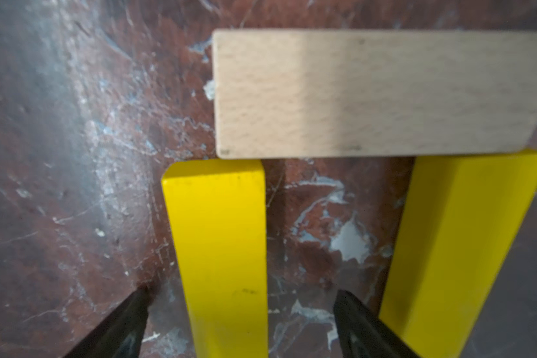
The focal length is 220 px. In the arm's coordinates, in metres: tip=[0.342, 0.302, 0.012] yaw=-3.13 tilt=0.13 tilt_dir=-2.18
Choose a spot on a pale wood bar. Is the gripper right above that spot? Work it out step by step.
Pale wood bar: at (373, 92)
Going straight down, the gripper lands at: (241, 299)
Offset right in the picture ≈ 0.032 m
Offset up in the picture ≈ 0.080 m
Picture right, in the arm's axes = (cos(yaw), sin(yaw)) = (cos(-3.13), sin(-3.13)) = (-1.000, -0.012)
Picture up, in the arm's axes = (-sin(yaw), cos(yaw)) = (0.012, -1.000)
Move = offset right × picture right + offset up × picture up = 0.032 × (-1.000, -0.012) + 0.080 × (0.012, -1.000) = (-0.031, -0.080) m
Target = tip + move = (0.342, 0.302) + (-0.031, -0.080) = (0.311, 0.222) m
Length of the move = √((-0.031)² + (-0.080)²) = 0.086 m
Lined up (within 0.02 m)? 0.086 ≥ 0.02, so no
